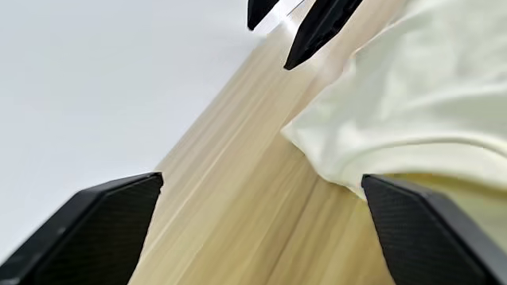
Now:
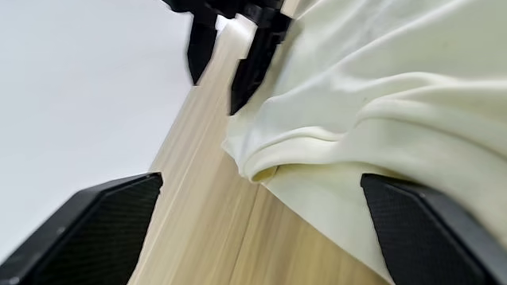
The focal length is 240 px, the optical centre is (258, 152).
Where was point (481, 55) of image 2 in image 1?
out of view
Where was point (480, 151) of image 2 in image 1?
out of view
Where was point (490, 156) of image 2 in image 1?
out of view
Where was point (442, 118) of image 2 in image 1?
out of view
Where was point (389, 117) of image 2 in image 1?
out of view
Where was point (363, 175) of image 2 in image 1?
on the gripper
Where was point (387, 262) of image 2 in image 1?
on the gripper
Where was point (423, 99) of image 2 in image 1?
out of view
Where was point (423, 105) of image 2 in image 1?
out of view
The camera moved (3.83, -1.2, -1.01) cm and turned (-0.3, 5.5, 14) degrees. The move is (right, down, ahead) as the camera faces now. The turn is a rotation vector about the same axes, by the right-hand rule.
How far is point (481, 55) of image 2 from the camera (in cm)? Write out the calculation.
Match in image 1: out of view, so can't triangulate
Depth ≈ 8.0 cm
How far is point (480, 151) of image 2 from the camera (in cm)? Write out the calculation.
Match in image 1: out of view, so can't triangulate
Depth ≈ 7.0 cm
